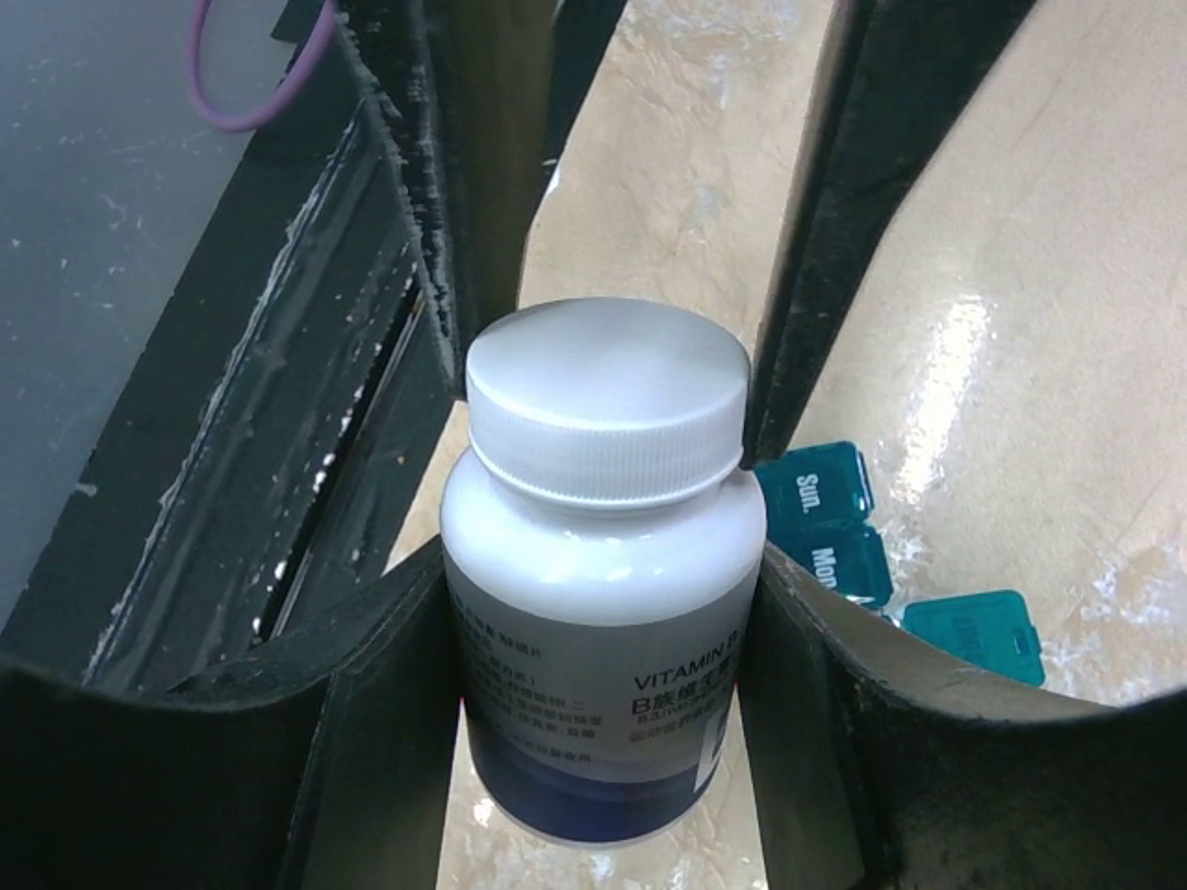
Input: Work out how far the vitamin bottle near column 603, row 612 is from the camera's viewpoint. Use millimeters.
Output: roughly 97 millimeters
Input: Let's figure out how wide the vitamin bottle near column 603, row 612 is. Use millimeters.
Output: roughly 47 millimeters
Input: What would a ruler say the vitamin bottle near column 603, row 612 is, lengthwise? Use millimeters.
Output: roughly 90 millimeters
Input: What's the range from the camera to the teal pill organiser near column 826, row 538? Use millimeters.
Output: roughly 246 millimeters
